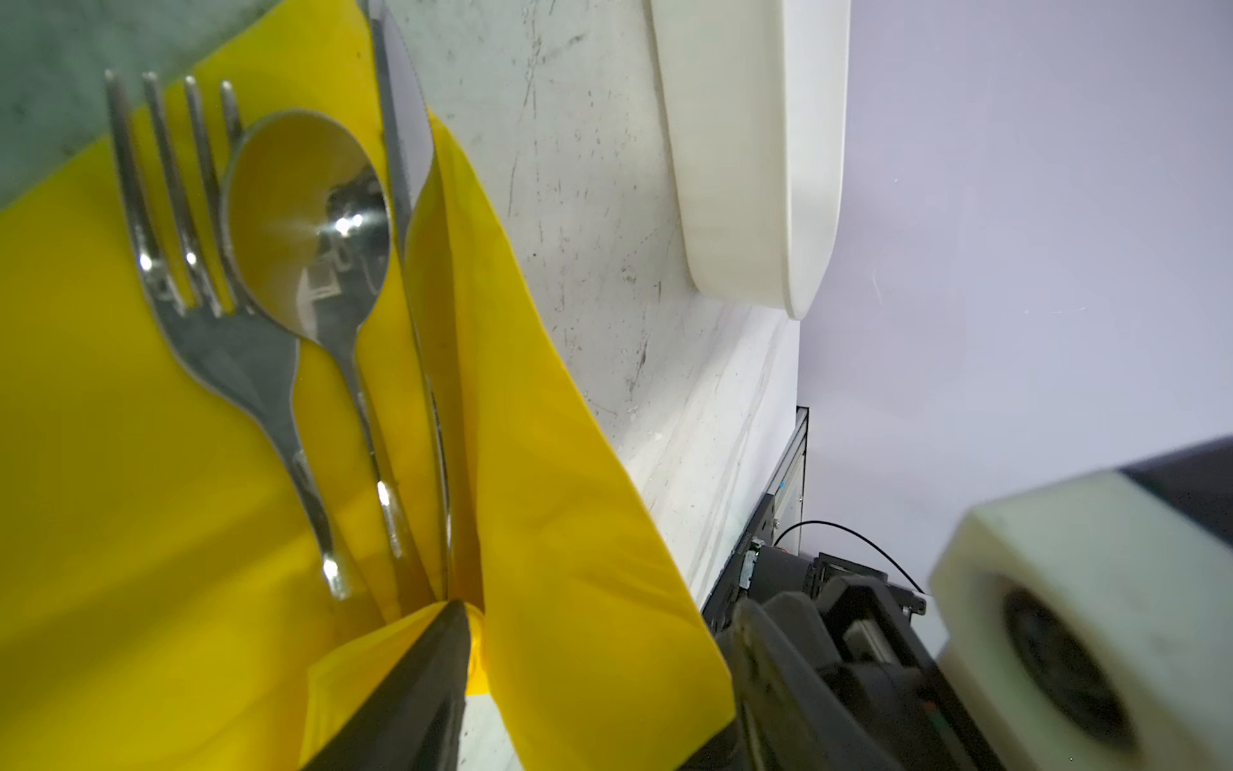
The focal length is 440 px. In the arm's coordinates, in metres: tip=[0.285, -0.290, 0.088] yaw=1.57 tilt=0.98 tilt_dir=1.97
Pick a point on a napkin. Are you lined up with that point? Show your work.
Napkin: pixel (100, 468)
Going straight down, the gripper lands at: (500, 578)
Offset right in the picture ≈ -0.061 m
Offset up in the picture ≈ 0.037 m
Picture right, in the arm's axes = (cos(yaw), sin(yaw)) = (cos(1.57), sin(1.57)) = (0.001, 1.000)
Picture up, in the arm's axes = (-sin(yaw), cos(yaw)) = (-1.000, 0.001)
Move = offset right × picture right + offset up × picture up = -0.061 × (0.001, 1.000) + 0.037 × (-1.000, 0.001) = (-0.037, -0.061) m
Goal = tip + move = (0.285, -0.290) + (-0.037, -0.061) = (0.248, -0.351) m
Length of the move = √((-0.037)² + (-0.061)²) = 0.071 m
Lined up (within 0.02 m)? 0.071 ≥ 0.02, so no
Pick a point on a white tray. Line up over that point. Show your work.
White tray: pixel (753, 168)
Going straight down, the gripper lands at: (500, 578)
Offset right in the picture ≈ 0.156 m
Offset up in the picture ≈ 0.131 m
Picture right, in the arm's axes = (cos(yaw), sin(yaw)) = (cos(1.57), sin(1.57)) = (0.001, 1.000)
Picture up, in the arm's axes = (-sin(yaw), cos(yaw)) = (-1.000, 0.001)
Move = offset right × picture right + offset up × picture up = 0.156 × (0.001, 1.000) + 0.131 × (-1.000, 0.001) = (-0.131, 0.156) m
Goal = tip + move = (0.285, -0.290) + (-0.131, 0.156) = (0.154, -0.134) m
Length of the move = √((-0.131)² + 0.156²) = 0.204 m
Lined up to begin with (within 0.02 m)? 0.204 ≥ 0.02, so no
